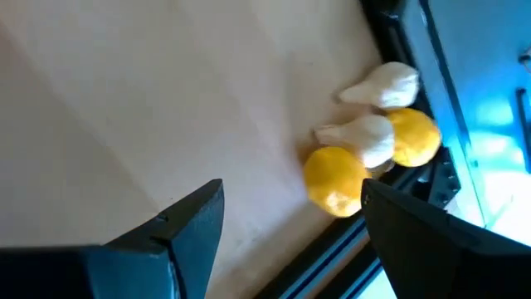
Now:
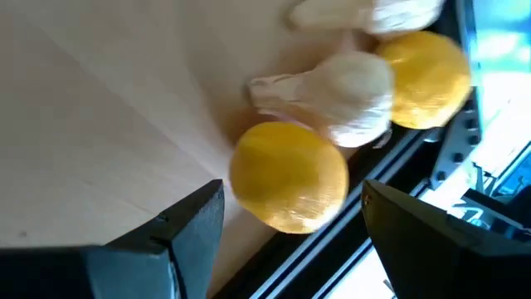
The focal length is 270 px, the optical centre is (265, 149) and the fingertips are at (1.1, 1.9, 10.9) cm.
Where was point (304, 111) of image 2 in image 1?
[346, 144]
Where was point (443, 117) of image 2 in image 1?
[426, 158]
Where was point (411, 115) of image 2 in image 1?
[406, 154]
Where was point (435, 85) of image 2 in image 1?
[418, 135]
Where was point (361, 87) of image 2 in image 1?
[377, 131]
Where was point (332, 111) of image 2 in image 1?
[362, 143]
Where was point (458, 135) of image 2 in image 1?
[441, 182]
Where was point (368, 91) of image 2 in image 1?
[381, 133]
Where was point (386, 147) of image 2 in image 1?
[392, 174]
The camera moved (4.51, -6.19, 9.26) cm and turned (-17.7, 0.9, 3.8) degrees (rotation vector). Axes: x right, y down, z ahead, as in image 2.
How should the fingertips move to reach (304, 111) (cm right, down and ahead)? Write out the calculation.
Match in image 1: (346, 144)
Lens distortion: small
Corrected for the turn = (346, 144) rotated by (17.7, -0.9, -3.8) degrees = (343, 52)
Disparity in y = 52 - 111 = -59 px
Pixels from centre = 52 - 149 = -97 px
Depth = (focal length * move down - pixels from centre * move ahead) / disparity = (270 * (-6.19) - (-97) * 9.26) / (-59) = (-1671.3 - (-898.22)) / (-59) = -773.08 / (-59) = 13.1 cm
Right of the camera = (x - centre x) * depth / focal length = (304 - 265) * 13.1 / 270 = 1.9 cm
Down from the camera = (y - centre y) * depth / focal length = (111 - 149) * 13.1 / 270 = -1.8 cm
Offset = (right, down, depth) - fingertips = (1.9, -1.8, 13.1) - (1.1, 1.9, 10.9) = (0.8, -3.7, 2.2) cm
Is that point where the fingertips would close? no
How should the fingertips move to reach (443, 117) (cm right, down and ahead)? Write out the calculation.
Match in image 1: (426, 158)
Lens distortion: small
Corrected for the turn = (426, 158) rotated by (17.7, -0.9, -3.8) degrees = (425, 62)
Disparity in y = 62 - 117 = -55 px
Pixels from centre = 62 - 149 = -87 px
Depth = (focal length * move down - pixels from centre * move ahead) / disparity = (270 * (-6.19) - (-87) * 9.26) / (-55) = (-1671.3 - (-805.62)) / (-55) = -865.68 / (-55) = 15.7 cm
Right of the camera ≈ 10.5 cm
Down from the camera ≈ -1.9 cm
Offset = (right, down, depth) - fingertips = (10.5, -1.9, 15.7) - (1.1, 1.9, 10.9) = (9.4, -3.8, 4.8) cm
Is that point where the fingertips would close? no
